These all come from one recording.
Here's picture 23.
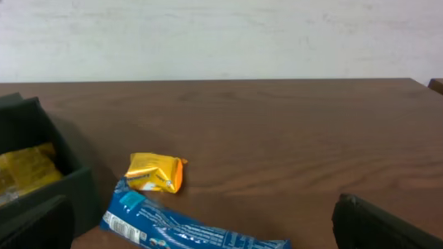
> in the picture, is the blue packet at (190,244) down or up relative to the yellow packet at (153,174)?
down
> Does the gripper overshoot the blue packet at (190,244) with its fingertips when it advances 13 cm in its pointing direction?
Yes
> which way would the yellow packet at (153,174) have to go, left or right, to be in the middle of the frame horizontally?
right
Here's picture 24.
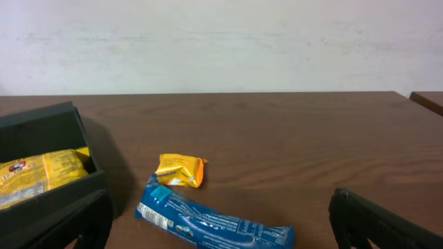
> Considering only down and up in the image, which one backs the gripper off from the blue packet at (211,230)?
up
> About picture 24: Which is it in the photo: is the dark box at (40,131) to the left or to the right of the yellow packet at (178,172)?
left
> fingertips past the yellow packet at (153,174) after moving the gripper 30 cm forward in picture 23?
Yes
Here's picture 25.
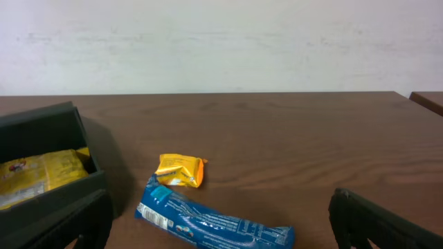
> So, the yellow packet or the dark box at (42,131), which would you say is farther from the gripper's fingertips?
dark box
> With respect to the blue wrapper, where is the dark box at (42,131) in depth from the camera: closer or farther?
farther
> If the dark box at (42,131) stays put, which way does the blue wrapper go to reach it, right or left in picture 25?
left
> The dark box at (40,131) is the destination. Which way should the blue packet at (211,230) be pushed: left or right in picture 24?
left
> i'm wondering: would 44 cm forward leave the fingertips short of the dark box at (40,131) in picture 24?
No
